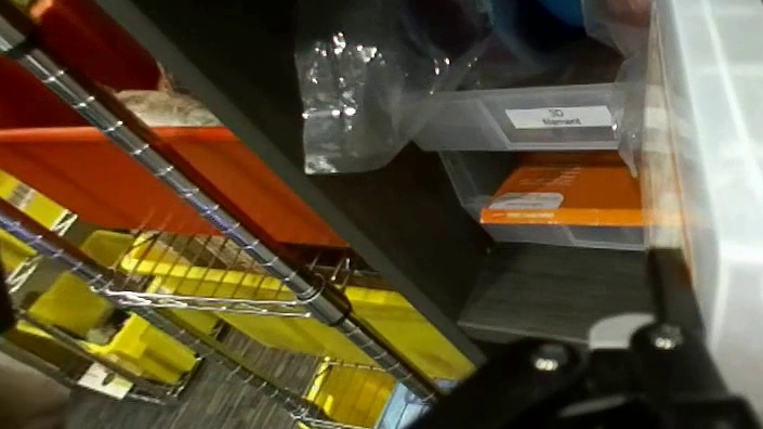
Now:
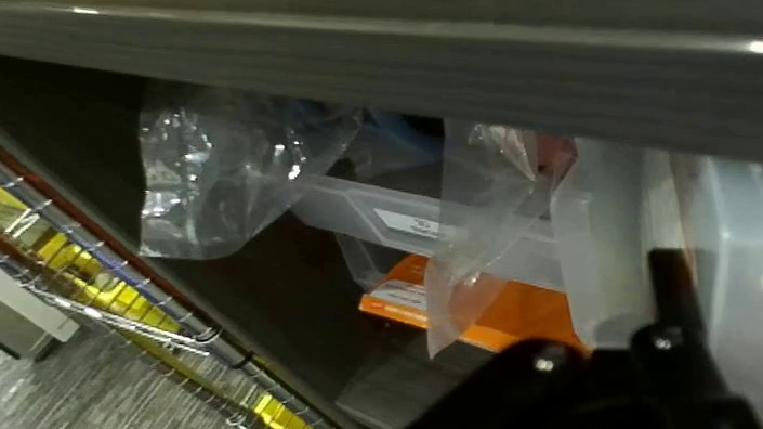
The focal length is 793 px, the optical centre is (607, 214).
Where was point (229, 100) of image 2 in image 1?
[373, 21]
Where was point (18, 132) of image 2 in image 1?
[202, 62]
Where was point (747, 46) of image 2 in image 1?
out of view
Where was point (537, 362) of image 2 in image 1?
on the gripper
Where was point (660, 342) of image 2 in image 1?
on the gripper
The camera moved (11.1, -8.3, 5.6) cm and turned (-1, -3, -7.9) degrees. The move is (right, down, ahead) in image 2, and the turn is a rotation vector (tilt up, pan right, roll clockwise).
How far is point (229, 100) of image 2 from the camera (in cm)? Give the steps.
In image 1: (373, 21)
Lens distortion: small
Without the rotation = (373, 21) rotated by (1, 3, 7.9) degrees = (446, -18)
Shift in x = 446 - 229 = 217 px
Pixels from centre = 446 - 607 = -161 px
Depth = (focal length × move right - pixels from centre × move ahead) / shift = (793 × 11.1 - (-161) × 5.6) / 217 = (8802.3 - (-901.6)) / 217 = 9703.9 / 217 = 44.7 cm
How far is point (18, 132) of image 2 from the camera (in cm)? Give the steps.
In image 1: (202, 62)
Lens distortion: small
Without the rotation = (202, 62) rotated by (1, 3, 7.9) degrees = (276, 1)
Shift in x = 276 - 18 = 258 px
Pixels from centre = 276 - 607 = -331 px
Depth = (focal length × move right - pixels from centre × move ahead) / shift = (793 × 11.1 - (-331) × 5.6) / 258 = (8802.3 - (-1853.6)) / 258 = 10655.9 / 258 = 41.3 cm
